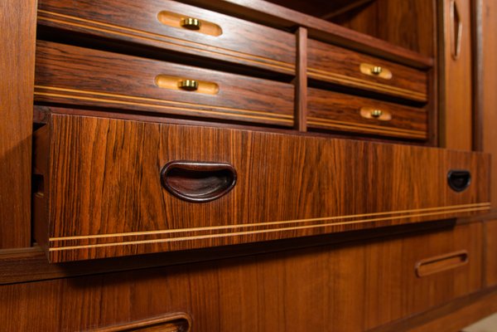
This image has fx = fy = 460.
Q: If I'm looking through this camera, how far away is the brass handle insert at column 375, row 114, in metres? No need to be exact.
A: 1.07
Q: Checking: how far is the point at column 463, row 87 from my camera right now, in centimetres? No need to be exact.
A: 116
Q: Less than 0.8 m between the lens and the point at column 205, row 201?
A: yes
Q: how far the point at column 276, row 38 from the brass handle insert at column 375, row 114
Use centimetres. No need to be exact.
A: 33
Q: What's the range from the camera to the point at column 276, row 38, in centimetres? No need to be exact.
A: 88
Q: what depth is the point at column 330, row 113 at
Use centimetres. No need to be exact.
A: 98
